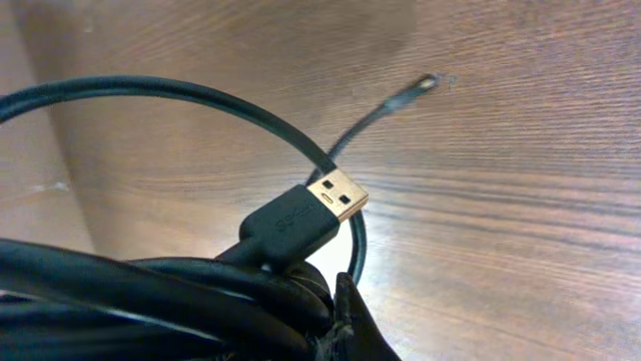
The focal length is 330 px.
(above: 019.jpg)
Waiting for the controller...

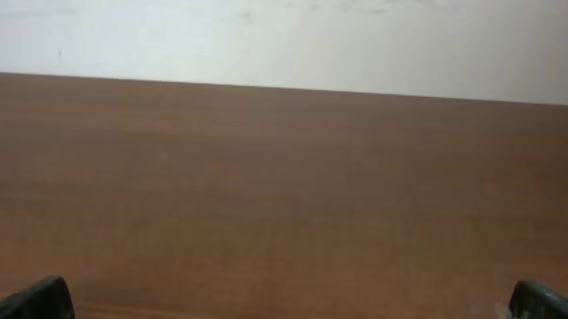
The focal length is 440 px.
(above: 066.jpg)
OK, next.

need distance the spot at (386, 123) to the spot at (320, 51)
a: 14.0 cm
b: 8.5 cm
a
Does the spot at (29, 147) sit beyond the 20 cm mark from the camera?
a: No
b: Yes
b
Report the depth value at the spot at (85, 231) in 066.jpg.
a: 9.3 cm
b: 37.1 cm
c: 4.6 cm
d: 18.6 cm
b
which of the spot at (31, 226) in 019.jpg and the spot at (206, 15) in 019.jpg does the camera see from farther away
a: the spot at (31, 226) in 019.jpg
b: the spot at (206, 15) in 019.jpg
a
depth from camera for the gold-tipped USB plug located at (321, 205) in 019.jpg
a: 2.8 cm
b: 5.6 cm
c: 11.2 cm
c
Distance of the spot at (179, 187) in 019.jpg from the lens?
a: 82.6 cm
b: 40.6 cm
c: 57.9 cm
b
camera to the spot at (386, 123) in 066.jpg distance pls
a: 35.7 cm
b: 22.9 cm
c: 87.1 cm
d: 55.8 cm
d
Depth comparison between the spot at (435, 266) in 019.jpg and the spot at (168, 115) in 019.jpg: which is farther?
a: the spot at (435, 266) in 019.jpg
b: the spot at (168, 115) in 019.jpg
b
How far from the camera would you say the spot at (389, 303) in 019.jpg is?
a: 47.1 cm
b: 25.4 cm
b
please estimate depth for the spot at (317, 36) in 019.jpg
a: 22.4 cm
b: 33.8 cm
a
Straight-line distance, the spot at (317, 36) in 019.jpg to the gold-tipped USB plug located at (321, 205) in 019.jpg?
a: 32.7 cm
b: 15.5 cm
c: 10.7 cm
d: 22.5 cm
b
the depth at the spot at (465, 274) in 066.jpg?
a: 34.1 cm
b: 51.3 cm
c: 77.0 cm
a
